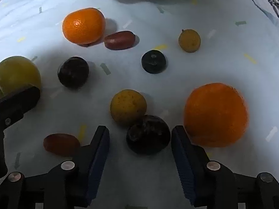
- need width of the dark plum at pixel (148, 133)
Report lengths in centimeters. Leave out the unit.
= 2.8
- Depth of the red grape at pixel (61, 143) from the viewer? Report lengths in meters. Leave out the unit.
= 0.119
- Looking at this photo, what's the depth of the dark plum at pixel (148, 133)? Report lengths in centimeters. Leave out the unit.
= 10.9
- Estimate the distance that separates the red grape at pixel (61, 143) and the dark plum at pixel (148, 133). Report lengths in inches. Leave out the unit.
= 2.5
